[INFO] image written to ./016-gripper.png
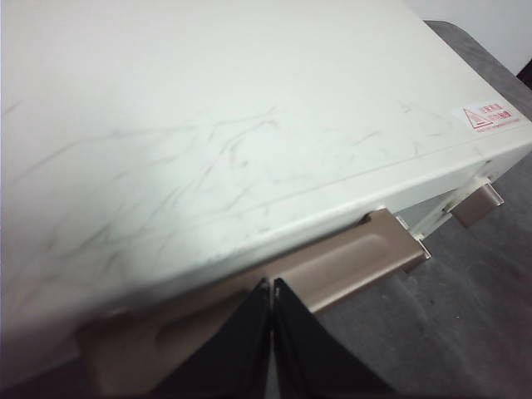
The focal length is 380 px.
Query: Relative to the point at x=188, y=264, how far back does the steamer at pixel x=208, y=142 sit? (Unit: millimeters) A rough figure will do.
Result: 32 mm
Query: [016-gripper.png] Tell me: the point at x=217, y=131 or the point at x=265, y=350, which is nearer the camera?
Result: the point at x=265, y=350
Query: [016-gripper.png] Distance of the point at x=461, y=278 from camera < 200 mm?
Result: no
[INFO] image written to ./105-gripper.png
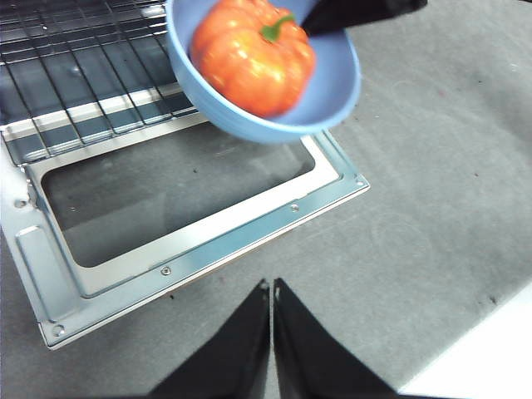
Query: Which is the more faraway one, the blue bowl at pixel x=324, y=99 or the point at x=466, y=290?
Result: the point at x=466, y=290
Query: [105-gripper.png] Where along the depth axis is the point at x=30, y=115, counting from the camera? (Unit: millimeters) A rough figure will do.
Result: 305 mm
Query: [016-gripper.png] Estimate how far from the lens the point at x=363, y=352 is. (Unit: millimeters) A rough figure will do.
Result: 338 mm
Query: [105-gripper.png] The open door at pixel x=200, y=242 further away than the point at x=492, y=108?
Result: no
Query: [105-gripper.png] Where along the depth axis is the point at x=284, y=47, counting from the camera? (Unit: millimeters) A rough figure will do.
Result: 263 mm
